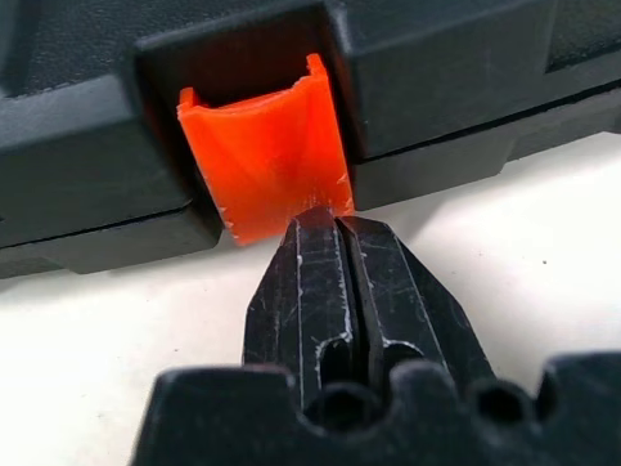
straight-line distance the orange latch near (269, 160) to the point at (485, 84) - 4 cm
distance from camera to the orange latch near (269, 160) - 9 cm
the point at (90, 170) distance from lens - 8 cm
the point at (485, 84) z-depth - 8 cm
